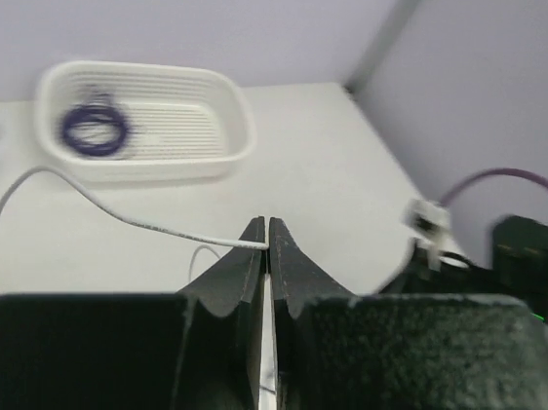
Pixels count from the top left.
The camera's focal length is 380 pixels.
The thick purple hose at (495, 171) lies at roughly 82.0 cm from the camera.
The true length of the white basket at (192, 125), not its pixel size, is 36.2 cm.
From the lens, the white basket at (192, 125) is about 79.5 cm away.
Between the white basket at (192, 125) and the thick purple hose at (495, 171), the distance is 65.6 cm.
